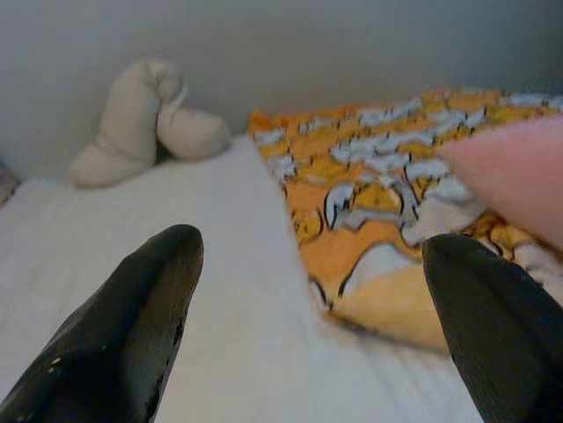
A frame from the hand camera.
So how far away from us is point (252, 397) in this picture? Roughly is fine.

about 34 cm

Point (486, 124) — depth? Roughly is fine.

about 84 cm

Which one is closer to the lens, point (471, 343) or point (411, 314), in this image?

point (471, 343)

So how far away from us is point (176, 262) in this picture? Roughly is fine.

about 8 cm

